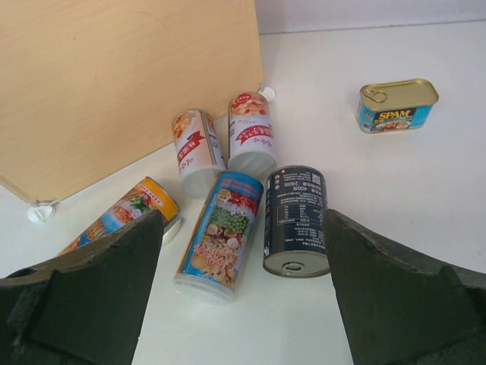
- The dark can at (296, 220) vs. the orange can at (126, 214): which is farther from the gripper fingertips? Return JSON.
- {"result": "orange can"}
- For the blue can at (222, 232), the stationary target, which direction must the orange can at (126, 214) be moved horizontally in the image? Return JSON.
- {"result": "right"}
